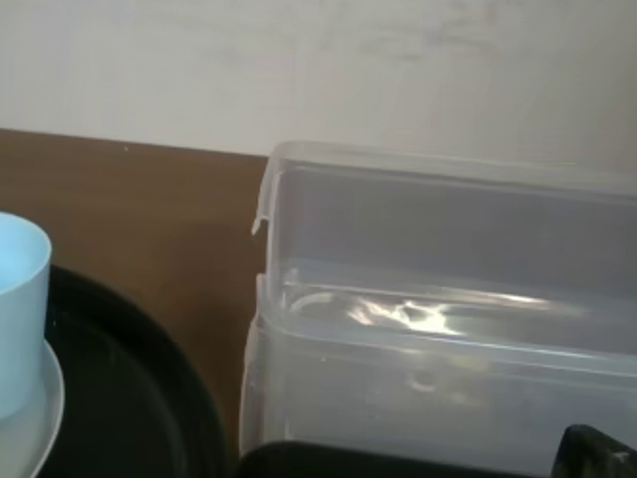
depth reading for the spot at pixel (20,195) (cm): 49.5
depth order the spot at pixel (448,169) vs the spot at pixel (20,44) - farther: spot at pixel (20,44)
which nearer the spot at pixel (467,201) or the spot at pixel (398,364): spot at pixel (398,364)
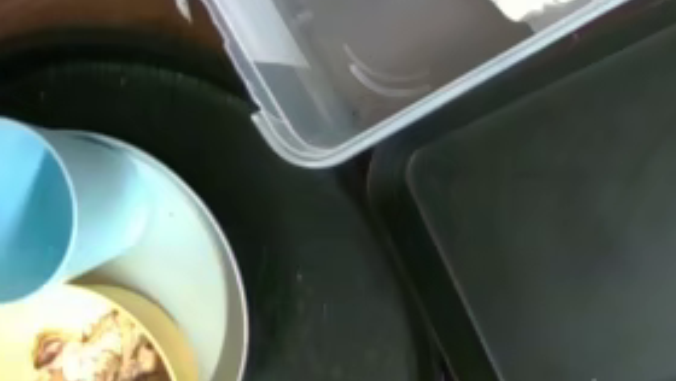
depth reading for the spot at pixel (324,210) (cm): 38.5
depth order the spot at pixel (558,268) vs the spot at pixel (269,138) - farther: spot at pixel (558,268)
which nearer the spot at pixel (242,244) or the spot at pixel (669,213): spot at pixel (669,213)
